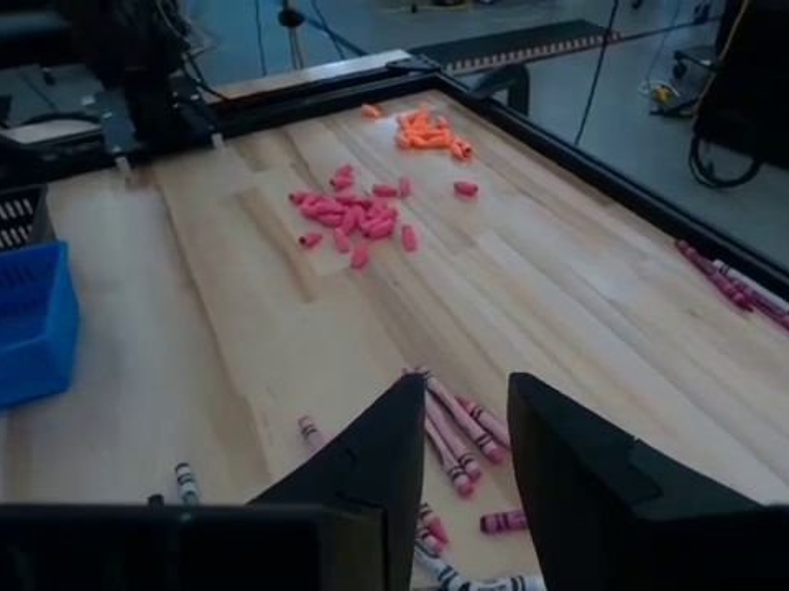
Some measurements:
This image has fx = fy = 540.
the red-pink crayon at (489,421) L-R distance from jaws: 3 centimeters right
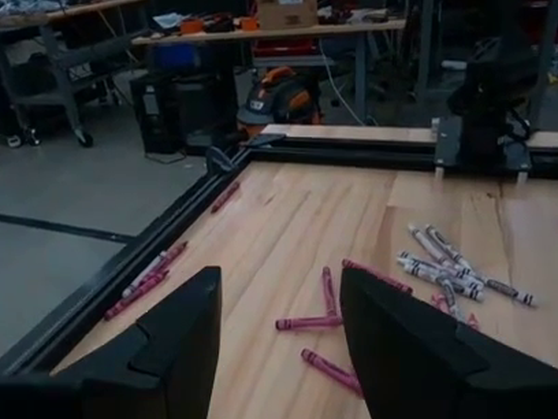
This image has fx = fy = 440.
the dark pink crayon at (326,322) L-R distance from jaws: 6 centimeters right
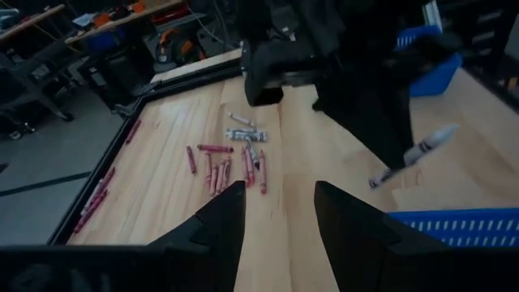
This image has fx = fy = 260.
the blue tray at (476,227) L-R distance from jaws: 19 centimeters right
